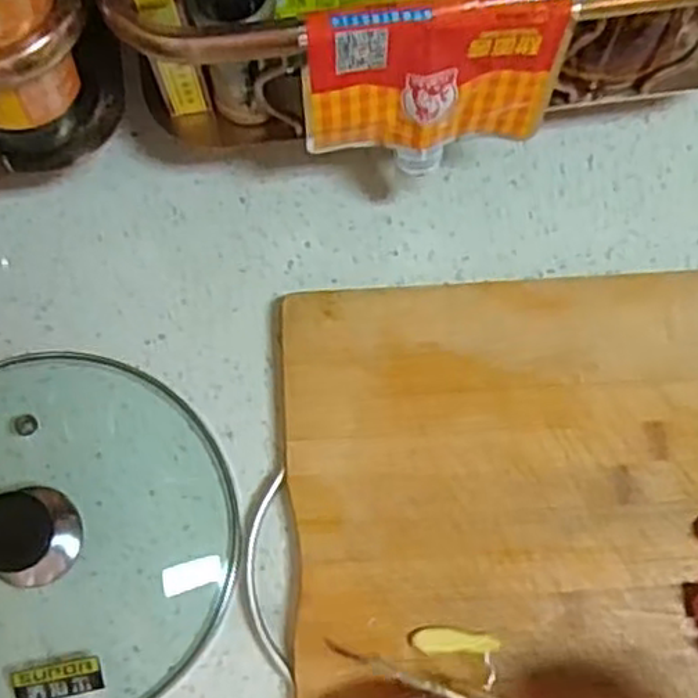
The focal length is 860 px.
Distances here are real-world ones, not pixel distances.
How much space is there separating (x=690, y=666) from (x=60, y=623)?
1.078ft

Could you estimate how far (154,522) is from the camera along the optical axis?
467 mm

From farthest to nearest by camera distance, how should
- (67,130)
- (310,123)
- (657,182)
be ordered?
1. (657,182)
2. (67,130)
3. (310,123)

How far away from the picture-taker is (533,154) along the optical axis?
52.8 centimetres

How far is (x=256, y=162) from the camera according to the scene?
0.53m

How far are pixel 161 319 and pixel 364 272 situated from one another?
0.396ft

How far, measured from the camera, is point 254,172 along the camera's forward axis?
20.74 inches

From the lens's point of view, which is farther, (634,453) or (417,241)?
(417,241)

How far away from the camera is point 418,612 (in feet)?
1.43

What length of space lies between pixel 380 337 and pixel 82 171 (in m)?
0.21

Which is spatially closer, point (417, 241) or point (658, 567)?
point (658, 567)

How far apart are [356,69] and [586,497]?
0.24 metres

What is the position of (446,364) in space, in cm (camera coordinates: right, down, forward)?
(5.3, 0.9, 46.9)

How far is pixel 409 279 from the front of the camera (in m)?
0.51

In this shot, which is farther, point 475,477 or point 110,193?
point 110,193

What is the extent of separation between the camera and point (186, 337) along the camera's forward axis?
1.632 ft

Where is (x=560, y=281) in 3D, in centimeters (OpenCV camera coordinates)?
(11.7, -3.7, 48.3)

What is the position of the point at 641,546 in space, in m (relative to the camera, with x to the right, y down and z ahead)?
(0.154, 0.104, 0.448)

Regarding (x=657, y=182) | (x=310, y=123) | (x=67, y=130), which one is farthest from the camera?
(x=657, y=182)

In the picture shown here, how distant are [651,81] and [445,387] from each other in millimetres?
195

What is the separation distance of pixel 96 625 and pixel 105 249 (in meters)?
0.21

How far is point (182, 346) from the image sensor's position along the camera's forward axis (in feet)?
1.63

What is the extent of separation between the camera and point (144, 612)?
453mm
